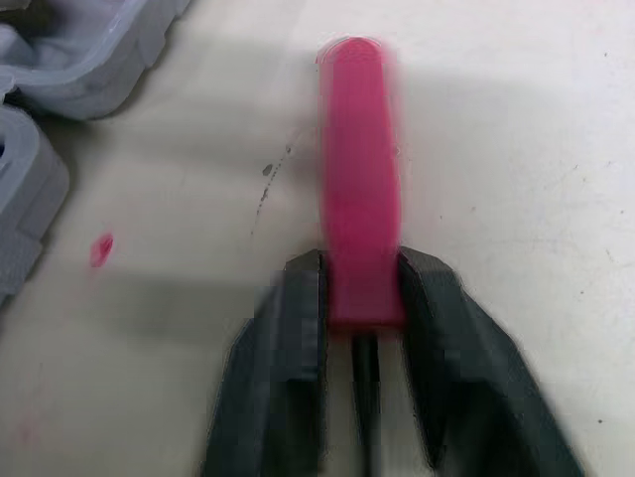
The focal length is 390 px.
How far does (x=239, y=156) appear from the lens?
118 mm

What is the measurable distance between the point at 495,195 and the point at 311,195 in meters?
0.055

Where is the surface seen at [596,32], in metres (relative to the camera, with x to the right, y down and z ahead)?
(0.105, -0.077, 0.146)

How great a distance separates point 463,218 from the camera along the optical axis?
11.1cm

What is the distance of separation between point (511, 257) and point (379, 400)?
0.055 metres

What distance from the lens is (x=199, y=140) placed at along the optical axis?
0.389 ft

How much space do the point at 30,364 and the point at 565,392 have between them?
0.129 meters

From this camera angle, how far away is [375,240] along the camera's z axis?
0.094 m

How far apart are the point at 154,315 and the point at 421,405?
6.7 cm

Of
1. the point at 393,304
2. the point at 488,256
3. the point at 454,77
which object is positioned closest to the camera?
the point at 393,304

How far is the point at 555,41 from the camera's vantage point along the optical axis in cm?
14.4

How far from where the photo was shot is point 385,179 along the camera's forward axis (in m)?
0.103

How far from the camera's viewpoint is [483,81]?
0.133 m

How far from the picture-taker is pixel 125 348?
0.310 feet

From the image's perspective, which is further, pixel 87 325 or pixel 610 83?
pixel 610 83

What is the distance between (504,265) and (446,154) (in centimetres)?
3.7

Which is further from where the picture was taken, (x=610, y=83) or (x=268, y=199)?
(x=610, y=83)

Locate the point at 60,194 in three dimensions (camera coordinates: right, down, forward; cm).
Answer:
(-7.0, -1.1, 10.4)

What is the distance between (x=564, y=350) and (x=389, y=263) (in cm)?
5.2

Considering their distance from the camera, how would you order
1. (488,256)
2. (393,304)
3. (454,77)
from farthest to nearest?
(454,77), (488,256), (393,304)

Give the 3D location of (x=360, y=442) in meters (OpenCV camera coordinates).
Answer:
(0.009, 0.044, 0.082)

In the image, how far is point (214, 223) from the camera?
109 millimetres

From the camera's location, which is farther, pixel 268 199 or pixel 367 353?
pixel 268 199
